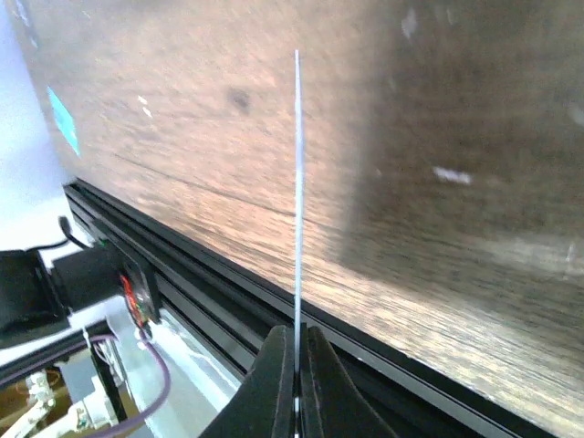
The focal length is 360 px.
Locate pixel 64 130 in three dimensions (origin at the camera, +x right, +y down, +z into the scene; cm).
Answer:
(-28.7, -11.3, 44.8)

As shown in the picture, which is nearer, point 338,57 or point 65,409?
point 338,57

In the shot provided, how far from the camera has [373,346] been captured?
15.0 cm

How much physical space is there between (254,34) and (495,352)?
0.428ft

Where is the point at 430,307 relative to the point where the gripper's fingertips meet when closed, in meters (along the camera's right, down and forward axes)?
(0.042, -0.007, 0.015)

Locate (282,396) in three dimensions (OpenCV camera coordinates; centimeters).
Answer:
(-0.1, 3.1, 6.2)

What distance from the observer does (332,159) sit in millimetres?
121

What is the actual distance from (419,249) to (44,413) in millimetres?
1417

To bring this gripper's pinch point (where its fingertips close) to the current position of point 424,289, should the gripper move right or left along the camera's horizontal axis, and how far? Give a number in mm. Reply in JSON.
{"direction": "right", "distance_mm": 40}

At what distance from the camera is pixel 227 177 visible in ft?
0.58

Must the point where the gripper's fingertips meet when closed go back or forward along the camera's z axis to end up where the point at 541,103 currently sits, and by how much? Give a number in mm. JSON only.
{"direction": "back", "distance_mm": 23}

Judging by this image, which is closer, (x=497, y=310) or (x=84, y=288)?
(x=497, y=310)

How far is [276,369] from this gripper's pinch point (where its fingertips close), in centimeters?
2.7

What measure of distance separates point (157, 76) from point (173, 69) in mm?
23

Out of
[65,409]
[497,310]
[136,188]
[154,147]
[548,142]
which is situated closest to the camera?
[548,142]

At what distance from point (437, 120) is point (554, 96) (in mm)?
25

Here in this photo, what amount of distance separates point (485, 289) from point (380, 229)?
0.03 metres

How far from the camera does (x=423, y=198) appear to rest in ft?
0.33

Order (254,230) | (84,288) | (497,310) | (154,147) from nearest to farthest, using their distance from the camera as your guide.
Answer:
(497,310), (254,230), (154,147), (84,288)

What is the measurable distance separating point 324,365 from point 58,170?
2.276 feet

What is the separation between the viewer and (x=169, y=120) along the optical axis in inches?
8.21

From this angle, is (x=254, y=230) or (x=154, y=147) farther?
(x=154, y=147)

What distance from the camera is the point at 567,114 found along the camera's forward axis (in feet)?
0.23

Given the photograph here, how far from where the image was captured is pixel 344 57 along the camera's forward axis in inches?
4.10

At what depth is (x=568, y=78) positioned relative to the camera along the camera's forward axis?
68mm

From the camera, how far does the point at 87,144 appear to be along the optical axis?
0.38 metres

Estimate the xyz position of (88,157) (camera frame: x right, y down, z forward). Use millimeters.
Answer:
(-225, -69, 395)
